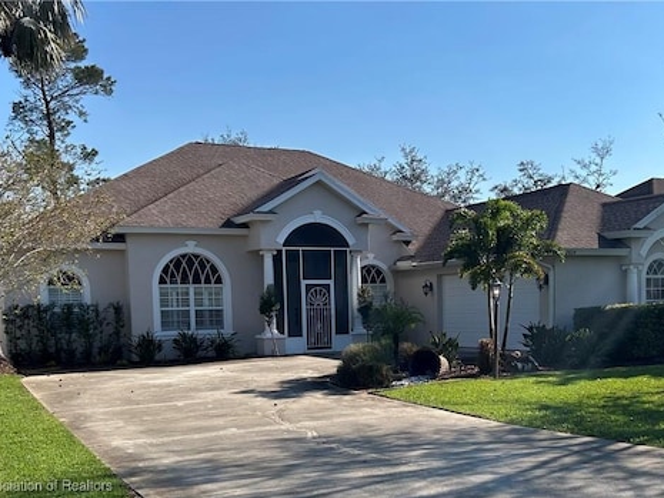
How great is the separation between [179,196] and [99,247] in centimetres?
297

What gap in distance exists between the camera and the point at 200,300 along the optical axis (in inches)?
827

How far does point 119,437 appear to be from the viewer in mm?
9493

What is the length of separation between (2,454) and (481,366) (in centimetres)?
995

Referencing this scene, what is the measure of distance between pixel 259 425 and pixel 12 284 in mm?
4778

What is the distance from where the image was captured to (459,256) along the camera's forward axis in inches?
613

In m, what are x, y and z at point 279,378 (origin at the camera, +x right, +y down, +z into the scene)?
(-1.12, 2.76, 15.28)

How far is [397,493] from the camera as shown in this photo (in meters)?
6.52

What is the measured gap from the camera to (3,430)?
9917mm

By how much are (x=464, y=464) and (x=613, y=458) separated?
1.63 m

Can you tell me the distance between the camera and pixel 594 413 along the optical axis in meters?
10.3

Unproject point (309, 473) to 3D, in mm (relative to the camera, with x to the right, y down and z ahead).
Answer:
(-231, 2285, 7319)

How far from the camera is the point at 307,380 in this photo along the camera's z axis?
49.0ft

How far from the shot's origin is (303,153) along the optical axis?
29331 mm

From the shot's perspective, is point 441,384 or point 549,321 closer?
point 441,384

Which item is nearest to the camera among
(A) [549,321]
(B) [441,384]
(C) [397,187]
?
(B) [441,384]

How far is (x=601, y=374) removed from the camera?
14.6 metres

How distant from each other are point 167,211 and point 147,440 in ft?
40.2

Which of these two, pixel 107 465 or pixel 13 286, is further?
pixel 13 286

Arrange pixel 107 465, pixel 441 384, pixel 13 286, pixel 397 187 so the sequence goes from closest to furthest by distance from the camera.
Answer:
pixel 107 465, pixel 13 286, pixel 441 384, pixel 397 187

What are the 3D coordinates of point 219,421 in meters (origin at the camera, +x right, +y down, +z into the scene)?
(-1.63, 2.50, 10.46)

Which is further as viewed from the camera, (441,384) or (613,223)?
(613,223)

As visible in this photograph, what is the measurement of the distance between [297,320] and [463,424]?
1183cm
